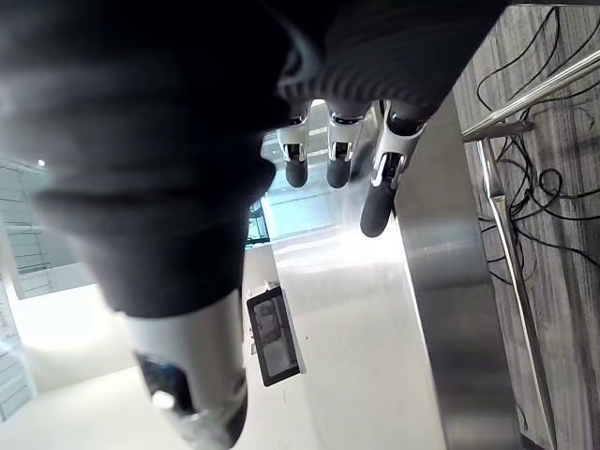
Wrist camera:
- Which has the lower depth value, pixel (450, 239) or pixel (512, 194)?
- Pixel (450, 239)
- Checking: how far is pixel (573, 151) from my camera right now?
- About 63.1 cm
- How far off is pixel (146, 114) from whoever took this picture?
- About 4.4 cm
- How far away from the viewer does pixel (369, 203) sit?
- About 12.6 cm
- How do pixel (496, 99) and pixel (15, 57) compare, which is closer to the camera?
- Pixel (15, 57)
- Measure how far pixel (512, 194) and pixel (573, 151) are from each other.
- About 17.1 cm
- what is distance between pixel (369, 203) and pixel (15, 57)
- About 11.4 cm
